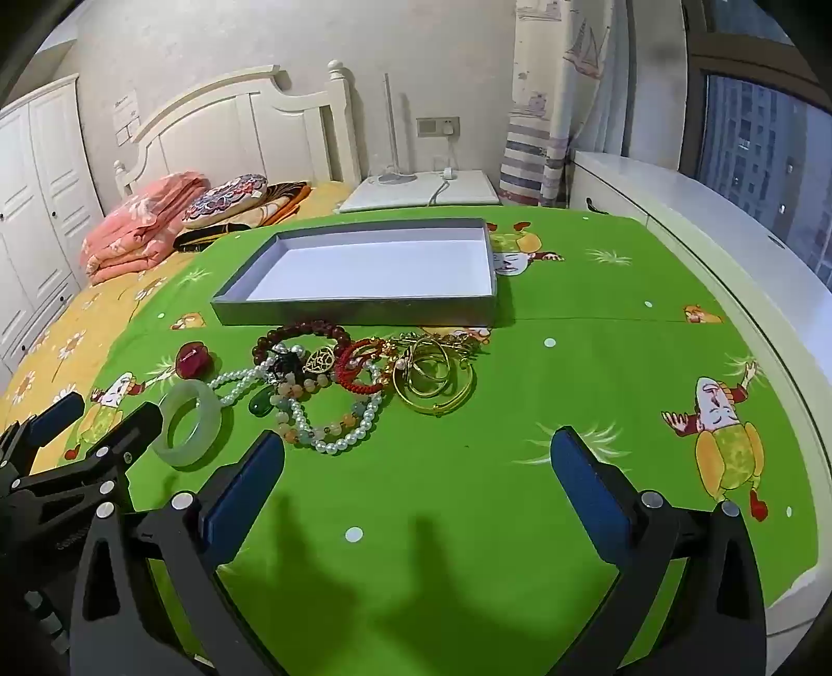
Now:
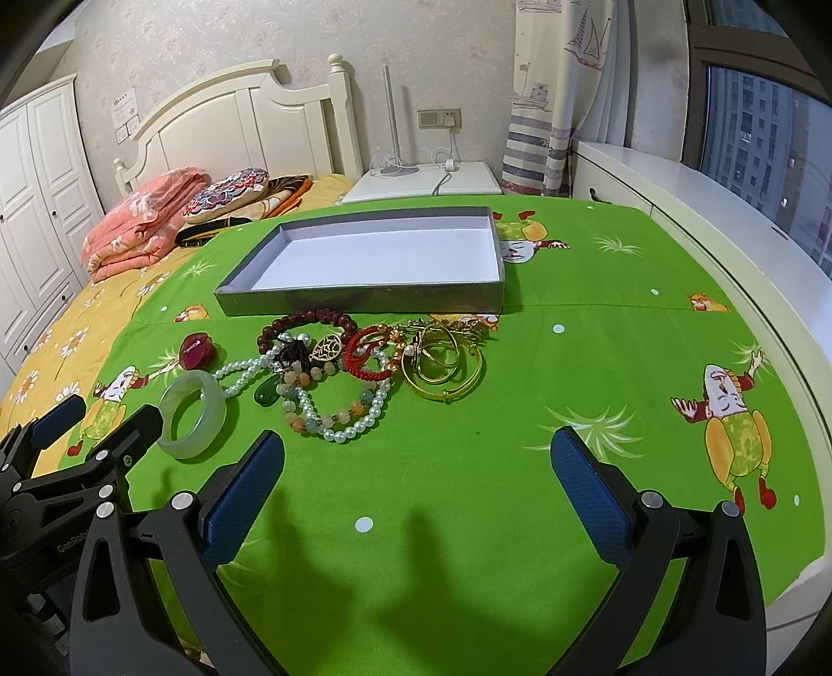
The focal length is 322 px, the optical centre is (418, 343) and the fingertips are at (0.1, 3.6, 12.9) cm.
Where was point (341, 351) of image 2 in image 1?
[334, 363]
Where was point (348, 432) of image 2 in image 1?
[340, 444]
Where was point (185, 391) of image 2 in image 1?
[181, 400]
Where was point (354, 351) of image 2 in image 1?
[347, 364]
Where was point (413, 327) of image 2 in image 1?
[405, 340]
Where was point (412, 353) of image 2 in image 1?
[403, 367]
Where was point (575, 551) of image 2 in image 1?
[573, 557]
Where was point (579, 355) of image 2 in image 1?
[569, 370]
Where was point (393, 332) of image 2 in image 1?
[386, 345]
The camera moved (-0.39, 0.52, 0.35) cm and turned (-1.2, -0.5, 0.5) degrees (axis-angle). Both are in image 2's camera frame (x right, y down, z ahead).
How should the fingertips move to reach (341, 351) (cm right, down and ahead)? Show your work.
Same point in image 1: (334, 363)
Lens distortion: small
With the camera's turn undone = (334, 363) rotated by (1.2, 0.5, -0.5) degrees = (337, 357)
Disparity in y = 357 - 351 = 6 px, too small to triangulate
Estimated depth ≈ 23.7 cm
Right of the camera = (x - centre x) × depth / focal length = (341 - 418) × 23.7 / 322 = -5.7 cm
Down from the camera = (y - centre y) × depth / focal length = (351 - 343) × 23.7 / 322 = 0.6 cm
Offset = (right, down, depth) - fingertips = (-5.7, 0.6, 23.7) - (0.1, 3.6, 12.9) = (-5.8, -3.0, 10.8) cm
Between the fingers? no
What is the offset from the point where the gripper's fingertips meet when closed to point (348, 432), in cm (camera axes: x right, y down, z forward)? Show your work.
Same point in image 1: (340, 444)
Lens distortion: small
With the camera's turn undone = (340, 444) rotated by (1.2, 0.5, -0.5) degrees = (344, 437)
Disparity in y = 437 - 432 = 5 px, too small to triangulate
Estimated depth ≈ 19.6 cm
Right of the camera ≈ -4.4 cm
Down from the camera ≈ 5.7 cm
Offset = (right, down, depth) - fingertips = (-4.4, 5.7, 19.6) - (0.1, 3.6, 12.9) = (-4.5, 2.1, 6.7) cm
Between the fingers? no
